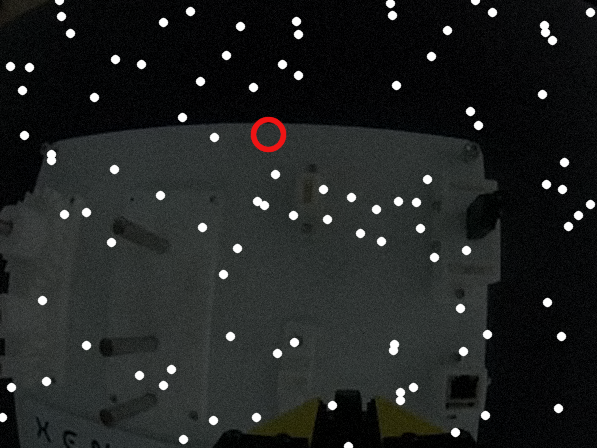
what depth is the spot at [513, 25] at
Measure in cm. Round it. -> 22 cm
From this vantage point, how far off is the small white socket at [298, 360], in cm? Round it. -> 16 cm
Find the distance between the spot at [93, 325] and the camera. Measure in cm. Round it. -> 18 cm
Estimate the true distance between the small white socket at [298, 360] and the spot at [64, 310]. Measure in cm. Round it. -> 15 cm
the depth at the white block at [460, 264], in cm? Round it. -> 15 cm
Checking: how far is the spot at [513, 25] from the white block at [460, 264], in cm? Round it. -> 22 cm
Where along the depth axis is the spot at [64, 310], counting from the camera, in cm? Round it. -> 18 cm
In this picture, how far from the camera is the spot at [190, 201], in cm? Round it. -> 18 cm
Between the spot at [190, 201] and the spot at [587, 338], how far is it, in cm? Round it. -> 24 cm
